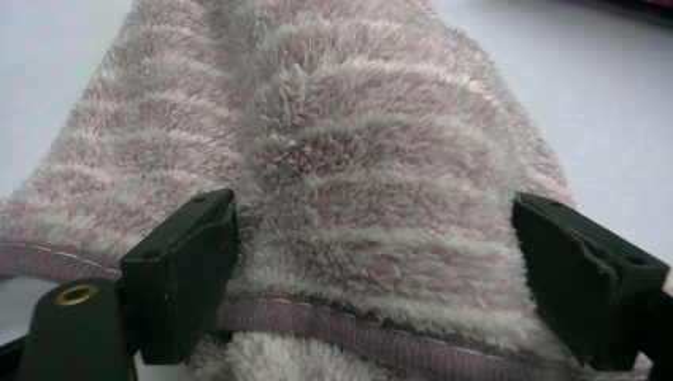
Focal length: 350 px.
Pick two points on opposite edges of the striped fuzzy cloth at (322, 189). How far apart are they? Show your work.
True size ≈ 16.5 cm
Opposite edges: (19, 189), (565, 189)
Size in the image = 565 − 19 = 546 px
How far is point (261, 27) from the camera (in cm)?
10.1
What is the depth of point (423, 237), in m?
0.076
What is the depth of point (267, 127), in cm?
9.2
